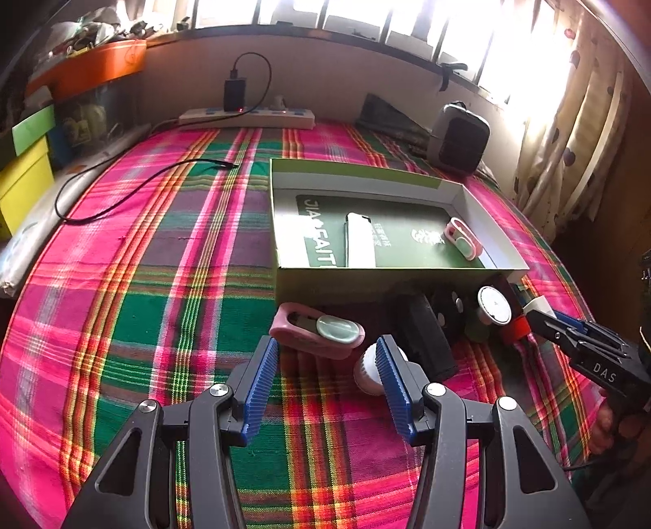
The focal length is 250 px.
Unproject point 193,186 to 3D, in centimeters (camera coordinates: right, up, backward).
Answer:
(-13.9, 9.5, -22.8)

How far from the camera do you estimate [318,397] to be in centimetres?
12.4

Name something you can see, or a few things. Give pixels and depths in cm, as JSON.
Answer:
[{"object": "pink clip", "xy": [464, 238], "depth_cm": 22.4}, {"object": "white round cap", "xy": [368, 372], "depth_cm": 12.0}, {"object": "shallow green box", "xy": [379, 176], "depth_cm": 25.6}, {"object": "black remote", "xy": [427, 336], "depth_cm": 13.3}, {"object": "charger", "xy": [234, 94], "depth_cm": 34.8}, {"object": "lighter", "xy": [360, 241], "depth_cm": 19.5}]

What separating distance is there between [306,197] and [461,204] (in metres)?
0.203

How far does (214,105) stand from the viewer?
0.414 m

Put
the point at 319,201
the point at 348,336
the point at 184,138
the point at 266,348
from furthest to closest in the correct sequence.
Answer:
the point at 184,138 → the point at 319,201 → the point at 348,336 → the point at 266,348

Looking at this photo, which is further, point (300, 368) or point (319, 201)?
point (319, 201)

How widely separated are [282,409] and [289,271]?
7.3 cm

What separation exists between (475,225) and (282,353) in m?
0.267

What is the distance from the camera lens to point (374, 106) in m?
0.462

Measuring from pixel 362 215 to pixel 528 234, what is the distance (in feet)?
1.138

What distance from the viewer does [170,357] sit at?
0.120 metres

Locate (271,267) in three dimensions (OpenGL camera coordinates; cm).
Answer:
(-3.8, 0.6, -17.6)

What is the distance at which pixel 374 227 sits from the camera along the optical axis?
22.9 cm

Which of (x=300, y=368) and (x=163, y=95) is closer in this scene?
(x=300, y=368)

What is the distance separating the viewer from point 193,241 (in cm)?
18.0

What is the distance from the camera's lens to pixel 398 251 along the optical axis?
0.213 meters

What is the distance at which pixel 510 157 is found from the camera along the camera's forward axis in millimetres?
571
